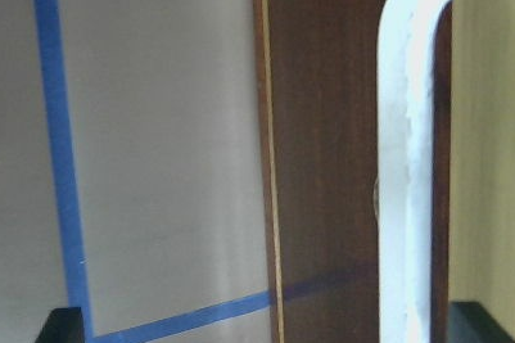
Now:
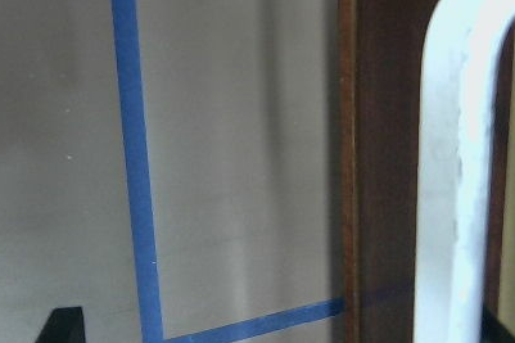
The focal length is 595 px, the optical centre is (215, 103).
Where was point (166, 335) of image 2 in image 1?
[95, 333]
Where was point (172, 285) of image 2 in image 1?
[101, 284]
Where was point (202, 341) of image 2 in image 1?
[132, 337]
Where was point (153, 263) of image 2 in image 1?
[82, 263]
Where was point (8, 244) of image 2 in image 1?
out of view
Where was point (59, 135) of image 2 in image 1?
out of view
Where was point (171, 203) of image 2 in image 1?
[98, 205]
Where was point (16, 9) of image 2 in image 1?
out of view
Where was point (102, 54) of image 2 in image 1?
[27, 65]
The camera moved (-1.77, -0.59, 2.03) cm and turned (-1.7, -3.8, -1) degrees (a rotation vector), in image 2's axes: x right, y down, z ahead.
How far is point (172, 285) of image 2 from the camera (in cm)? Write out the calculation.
Match in image 1: (101, 284)
Lens distortion: small
Without the rotation = (101, 284) rotated by (1.7, 3.8, 1) degrees = (139, 261)
Shift in x = 139 − 172 = -33 px
Pixels from centre = 139 − 215 = -76 px
Depth = (focal length × move right − pixels from centre × move ahead) ÷ shift = (595 × (-1.77) − (-76) × 2.03) ÷ (-33) = (-1053.15 − (-154.28)) ÷ (-33) = -898.87 ÷ (-33) = 27.2 cm
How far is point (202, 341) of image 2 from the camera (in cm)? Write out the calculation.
Match in image 1: (132, 337)
Lens distortion: small
Without the rotation = (132, 337) rotated by (1.7, 3.8, 1) degrees = (169, 314)
Shift in x = 169 − 202 = -33 px
Pixels from centre = 169 − 215 = -46 px
Depth = (focal length × move right − pixels from centre × move ahead) ÷ shift = (595 × (-1.77) − (-46) × 2.03) ÷ (-33) = (-1053.15 − (-93.38)) ÷ (-33) = -959.77 ÷ (-33) = 29.1 cm
